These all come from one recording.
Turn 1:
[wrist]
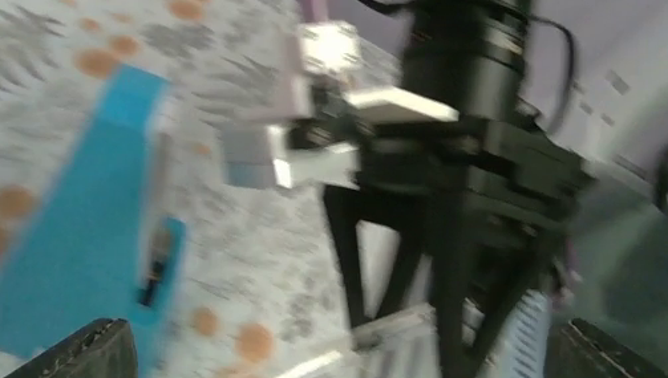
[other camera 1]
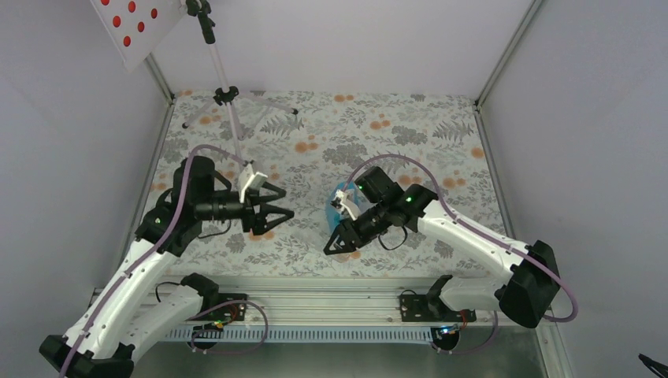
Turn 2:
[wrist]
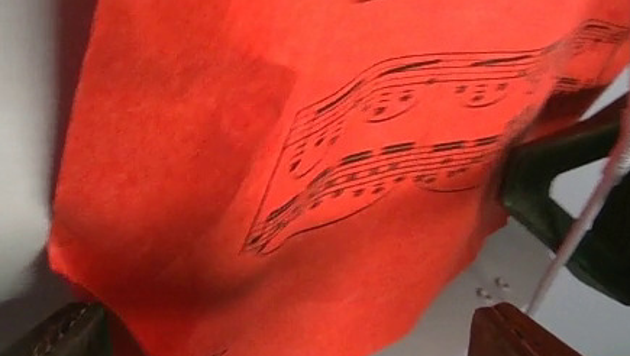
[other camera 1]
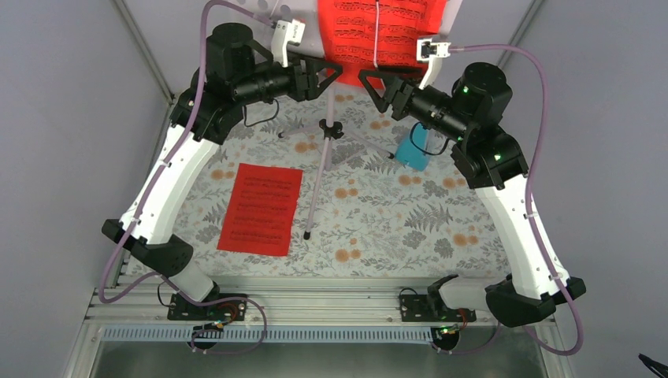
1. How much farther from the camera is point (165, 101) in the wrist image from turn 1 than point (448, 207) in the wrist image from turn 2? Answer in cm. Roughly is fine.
11 centimetres
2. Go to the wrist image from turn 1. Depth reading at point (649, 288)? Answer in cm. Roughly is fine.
roughly 66 centimetres
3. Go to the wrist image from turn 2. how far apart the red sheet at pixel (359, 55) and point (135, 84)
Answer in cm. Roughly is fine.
roughly 4 centimetres
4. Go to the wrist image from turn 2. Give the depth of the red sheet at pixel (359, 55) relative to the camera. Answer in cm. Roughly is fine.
roughly 10 centimetres
